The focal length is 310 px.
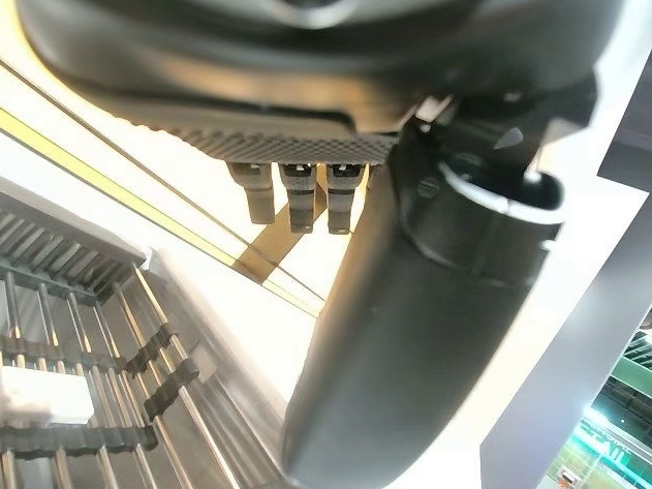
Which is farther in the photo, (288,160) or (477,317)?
(288,160)

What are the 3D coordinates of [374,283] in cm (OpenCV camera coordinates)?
(1.0, 0.8, 6.3)

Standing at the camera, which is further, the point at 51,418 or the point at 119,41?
the point at 51,418

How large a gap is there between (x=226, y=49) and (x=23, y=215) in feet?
1.332

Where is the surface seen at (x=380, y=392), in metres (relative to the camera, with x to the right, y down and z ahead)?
(0.013, 0.035, 0.072)

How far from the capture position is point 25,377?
0.226 meters

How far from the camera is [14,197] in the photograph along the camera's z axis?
31.5 centimetres

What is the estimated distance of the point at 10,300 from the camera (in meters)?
0.298

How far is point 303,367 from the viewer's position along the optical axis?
88 mm

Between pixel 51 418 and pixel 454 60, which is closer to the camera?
pixel 454 60

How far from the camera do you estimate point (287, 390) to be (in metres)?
0.303

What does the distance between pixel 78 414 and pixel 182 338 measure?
4.72 inches

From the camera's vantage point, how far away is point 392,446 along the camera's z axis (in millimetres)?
79

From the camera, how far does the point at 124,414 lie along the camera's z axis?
0.891 ft

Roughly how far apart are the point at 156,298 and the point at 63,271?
3.99 inches

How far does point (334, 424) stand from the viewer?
7.9cm

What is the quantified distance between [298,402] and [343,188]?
8.3 centimetres

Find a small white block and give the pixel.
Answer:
(40, 393)
